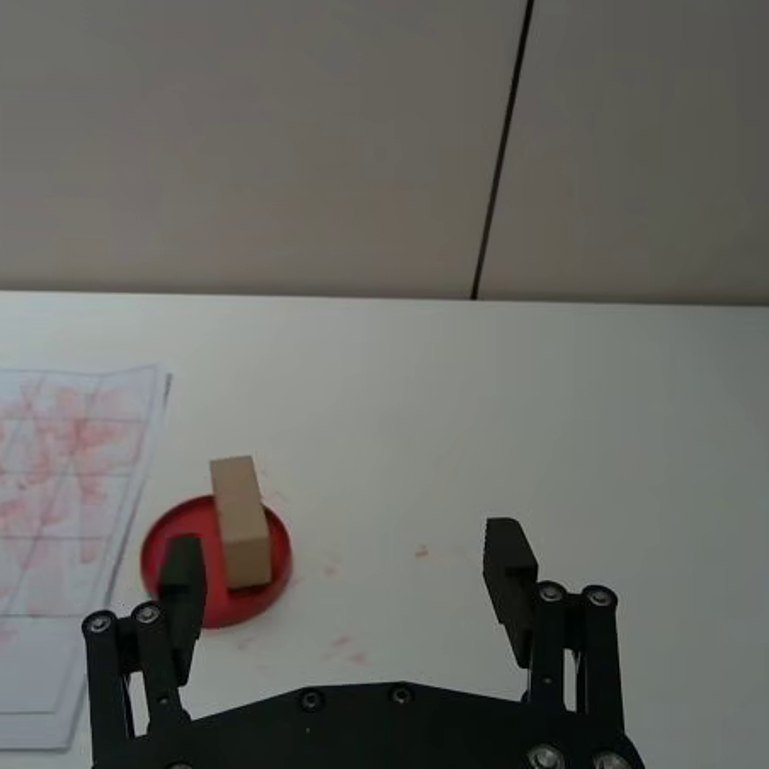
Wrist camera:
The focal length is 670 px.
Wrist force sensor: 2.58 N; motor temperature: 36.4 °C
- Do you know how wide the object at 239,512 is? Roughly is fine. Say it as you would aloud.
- two centimetres
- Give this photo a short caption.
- Robot gripper over a white tabletop
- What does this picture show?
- A black robot gripper reaches over a white table where a tan block rests on a round red dish, beside sheets of paper with a grid and reddish smudges.
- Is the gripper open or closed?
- The gripper is open.
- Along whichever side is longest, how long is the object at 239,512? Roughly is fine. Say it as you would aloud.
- five centimetres
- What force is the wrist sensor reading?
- The wrist force sensor reads 2.58 N.
